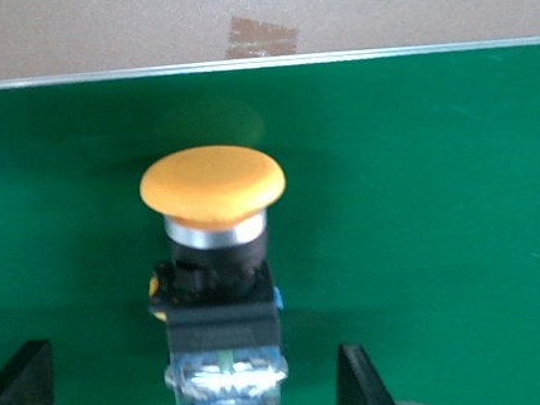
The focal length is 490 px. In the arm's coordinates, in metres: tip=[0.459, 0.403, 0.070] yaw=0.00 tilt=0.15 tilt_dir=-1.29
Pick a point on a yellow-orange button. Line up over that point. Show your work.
Yellow-orange button: at (207, 186)
Going straight down, the gripper lands at: (199, 356)
Error right in the picture: about 0.004 m
Error up in the picture: about 0.064 m
Picture right, in the arm's axes = (cos(yaw), sin(yaw)) = (cos(0.00), sin(0.00)) = (1.000, 0.000)
Picture up, in the arm's axes = (-sin(yaw), cos(yaw)) = (0.000, 1.000)
Move = error right * picture right + error up * picture up = 0.004 * (1.000, 0.000) + 0.064 * (0.000, 1.000) = (0.004, 0.064) m
New position = tip + move = (0.459, 0.403) + (0.004, 0.064) = (0.463, 0.467) m
Distance to move = sqrt(0.004^2 + 0.064^2) = 0.064 m
Lined up before the move (within 0.02 m)? 0.064 >= 0.02, so no
